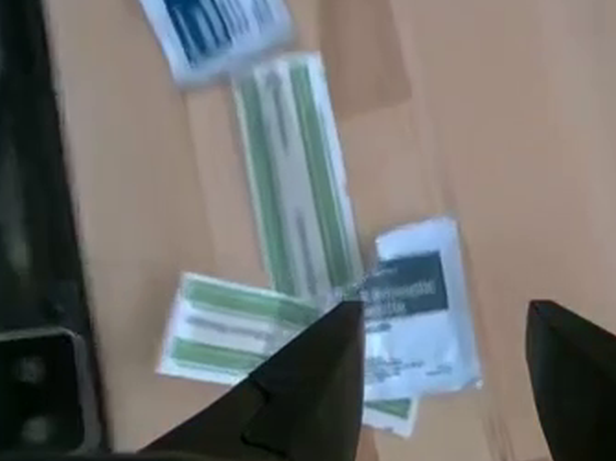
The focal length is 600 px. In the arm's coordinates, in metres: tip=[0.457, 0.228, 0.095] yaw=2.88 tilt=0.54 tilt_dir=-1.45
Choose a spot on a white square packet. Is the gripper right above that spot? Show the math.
White square packet: at (414, 303)
Spot straight below the gripper: (489, 313)
Offset right in the image ≈ -0.025 m
Offset up in the image ≈ 0.004 m
Image right, in the arm's axes = (cos(yaw), sin(yaw)) = (cos(2.88), sin(2.88)) = (-0.966, 0.259)
Image up, in the arm's axes = (-sin(yaw), cos(yaw)) = (-0.259, -0.966)
Move = offset right · image right + offset up · image up = -0.025 · (-0.966, 0.259) + 0.004 · (-0.259, -0.966) = (0.023, -0.010) m
New position = tip + move = (0.457, 0.228) + (0.023, -0.010) = (0.480, 0.218) m
Length of the move = √(0.023² + (-0.010)²) = 0.025 m
Lined up (within 0.02 m)? 0.025 ≥ 0.02, so no
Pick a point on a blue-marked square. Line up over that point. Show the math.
Blue-marked square: at (212, 2)
Spot straight below the gripper: (489, 313)
Offset right in the image ≈ -0.100 m
Offset up in the image ≈ 0.115 m
Image right, in the arm's axes = (cos(yaw), sin(yaw)) = (cos(2.88), sin(2.88)) = (-0.966, 0.259)
Image up, in the arm's axes = (-sin(yaw), cos(yaw)) = (-0.259, -0.966)
Move = offset right · image right + offset up · image up = -0.100 · (-0.966, 0.259) + 0.115 · (-0.259, -0.966) = (0.067, -0.137) m
New position = tip + move = (0.457, 0.228) + (0.067, -0.137) = (0.524, 0.091) m
Length of the move = √(0.067² + (-0.137)²) = 0.153 m
Lined up before moving (within 0.02 m)? 0.153 ≥ 0.02, so no
